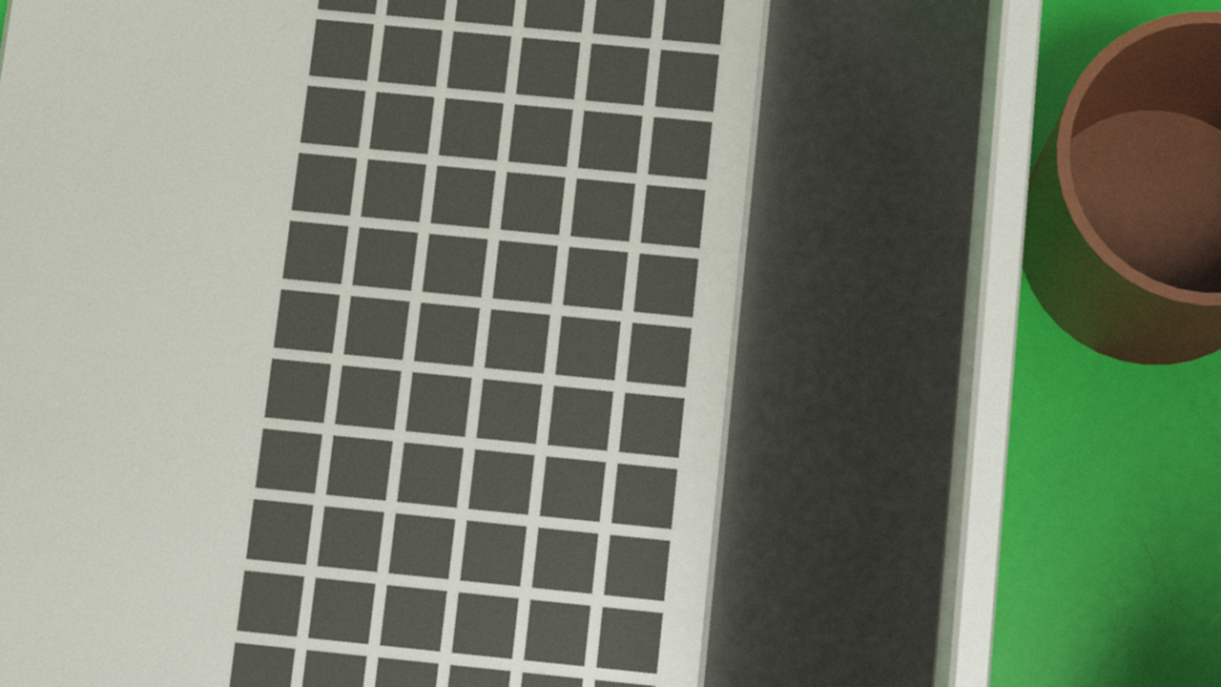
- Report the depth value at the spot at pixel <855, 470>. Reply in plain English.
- From the viewpoint of this photo, the spot at pixel <855, 470> is 0.546 metres away.
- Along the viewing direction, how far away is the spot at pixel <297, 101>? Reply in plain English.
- The image puts the spot at pixel <297, 101> at a depth of 0.691 metres.
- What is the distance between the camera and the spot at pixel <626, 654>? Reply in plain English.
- From where the picture was taken, the spot at pixel <626, 654> is about 0.659 metres away.
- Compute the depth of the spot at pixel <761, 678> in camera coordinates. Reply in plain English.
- The depth at the spot at pixel <761, 678> is 0.596 metres.
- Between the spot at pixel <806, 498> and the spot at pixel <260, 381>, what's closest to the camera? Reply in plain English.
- Looking at the spot at pixel <806, 498> and the spot at pixel <260, 381>, the camera sits closer to the spot at pixel <806, 498>.
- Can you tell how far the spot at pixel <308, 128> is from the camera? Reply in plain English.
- The spot at pixel <308, 128> is at a depth of 0.688 metres.
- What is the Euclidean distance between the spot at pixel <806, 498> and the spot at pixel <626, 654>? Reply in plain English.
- The segment joining the spot at pixel <806, 498> and the spot at pixel <626, 654> has a length of 0.099 metres.
